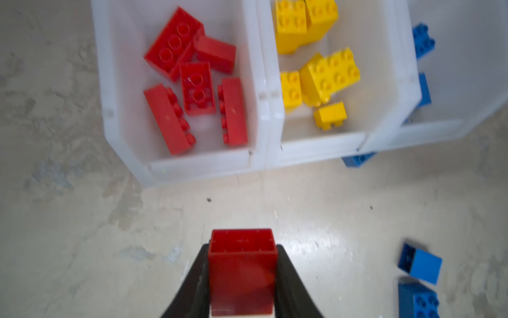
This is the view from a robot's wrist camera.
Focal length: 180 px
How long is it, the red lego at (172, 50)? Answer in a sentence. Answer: I'd put the red lego at (172, 50) at 0.065 m.
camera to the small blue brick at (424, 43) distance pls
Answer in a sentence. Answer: I'd say 0.193 m.
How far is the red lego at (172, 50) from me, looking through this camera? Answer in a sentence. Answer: It's roughly 0.187 m from the lens.
